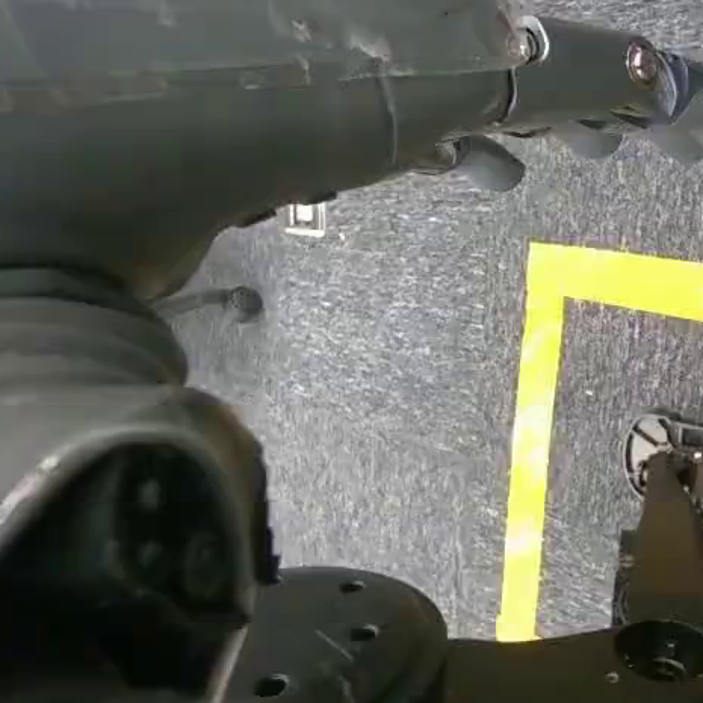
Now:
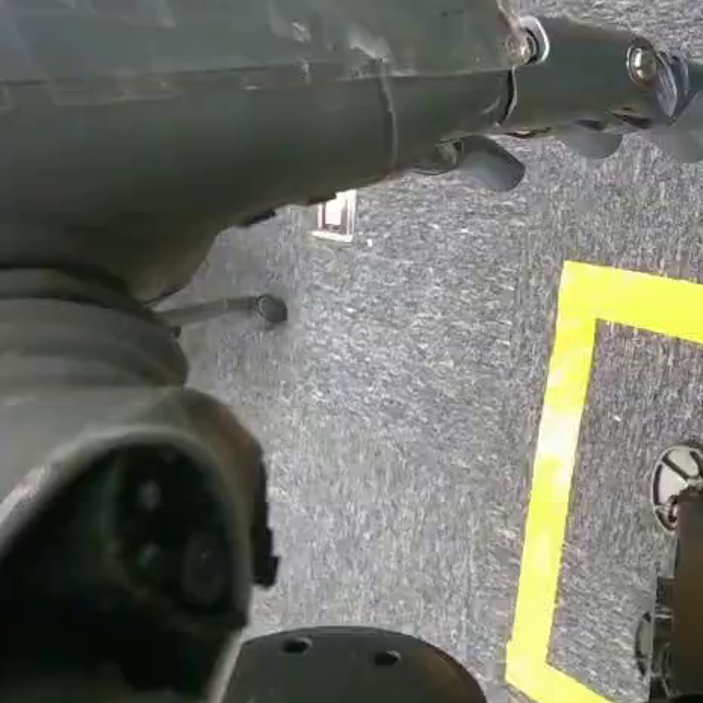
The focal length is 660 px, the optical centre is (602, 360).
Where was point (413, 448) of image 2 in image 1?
[395, 435]
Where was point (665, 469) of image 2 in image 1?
[636, 438]
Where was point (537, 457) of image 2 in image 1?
[515, 435]
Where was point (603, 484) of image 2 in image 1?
[580, 457]
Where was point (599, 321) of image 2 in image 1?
[567, 299]
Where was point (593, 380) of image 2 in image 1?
[564, 357]
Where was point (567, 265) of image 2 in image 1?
[533, 246]
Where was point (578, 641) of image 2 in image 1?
[563, 611]
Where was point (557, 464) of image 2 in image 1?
[534, 441]
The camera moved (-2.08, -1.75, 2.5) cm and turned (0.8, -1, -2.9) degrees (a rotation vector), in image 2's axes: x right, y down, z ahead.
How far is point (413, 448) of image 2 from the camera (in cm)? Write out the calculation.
Same point in image 1: (395, 435)
Lens distortion: small
With the camera's turn undone = (395, 435) rotated by (-0.8, 1, 2.9) degrees = (404, 434)
Disparity in y = 434 - 448 = -14 px
Pixels from centre = 434 - 360 = 74 px
Depth = (focal length · move down - pixels from centre · move ahead) / disparity = (660 · (-1.75) - 74 · 2.5) / (-14) = (-1155 - 185) / (-14) = -1340 / (-14) = 95.7 cm
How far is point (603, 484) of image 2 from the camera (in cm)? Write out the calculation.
Same point in image 1: (580, 457)
Lens distortion: small
With the camera's turn undone = (580, 457) rotated by (-0.8, 1, 2.9) degrees = (586, 465)
Disparity in y = 465 - 484 = -19 px
Pixels from centre = 465 - 360 = 105 px
Depth = (focal length · move down - pixels from centre · move ahead) / disparity = (660 · (-1.75) - 105 · 2.5) / (-19) = (-1155 - 262.5) / (-19) = -1417.5 / (-19) = 74.6 cm
